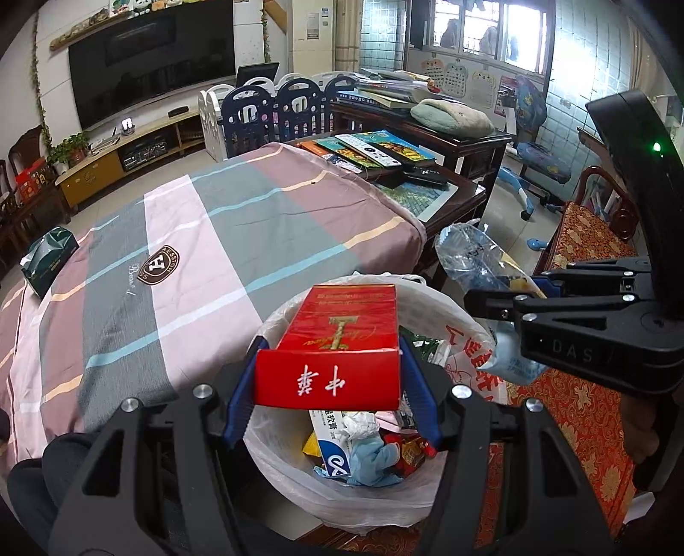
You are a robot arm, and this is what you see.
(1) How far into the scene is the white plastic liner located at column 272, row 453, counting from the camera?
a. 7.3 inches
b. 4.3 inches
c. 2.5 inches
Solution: a
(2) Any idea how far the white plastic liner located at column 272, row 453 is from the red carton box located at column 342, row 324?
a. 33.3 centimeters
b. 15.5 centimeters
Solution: b
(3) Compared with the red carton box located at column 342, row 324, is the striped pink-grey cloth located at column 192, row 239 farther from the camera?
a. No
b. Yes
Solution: b
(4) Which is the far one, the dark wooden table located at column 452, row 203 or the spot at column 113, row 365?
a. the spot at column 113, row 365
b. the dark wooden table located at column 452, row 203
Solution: b
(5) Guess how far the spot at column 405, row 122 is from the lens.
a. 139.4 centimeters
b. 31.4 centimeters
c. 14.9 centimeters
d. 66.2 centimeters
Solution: d
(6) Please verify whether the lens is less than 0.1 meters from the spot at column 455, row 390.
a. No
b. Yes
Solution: b
